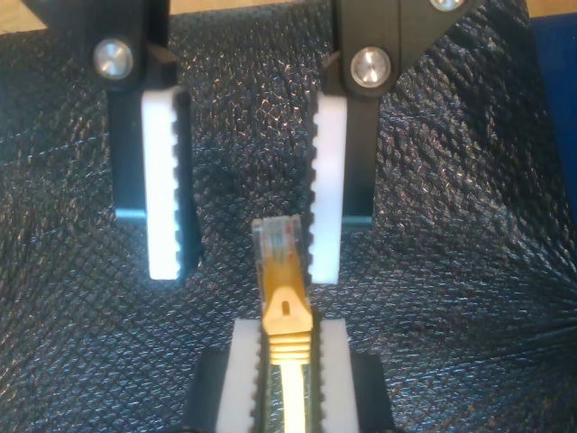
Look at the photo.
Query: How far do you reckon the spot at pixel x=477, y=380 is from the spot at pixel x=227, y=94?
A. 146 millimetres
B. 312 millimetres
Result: B. 312 millimetres
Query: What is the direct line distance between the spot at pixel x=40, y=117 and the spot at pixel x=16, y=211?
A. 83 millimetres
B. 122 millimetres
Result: A. 83 millimetres
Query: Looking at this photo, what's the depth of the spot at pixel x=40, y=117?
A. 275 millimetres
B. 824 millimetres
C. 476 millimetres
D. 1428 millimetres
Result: C. 476 millimetres
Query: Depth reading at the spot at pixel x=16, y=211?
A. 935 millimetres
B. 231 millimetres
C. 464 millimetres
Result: C. 464 millimetres
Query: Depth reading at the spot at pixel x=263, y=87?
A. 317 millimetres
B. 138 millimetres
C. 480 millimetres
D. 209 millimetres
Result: C. 480 millimetres
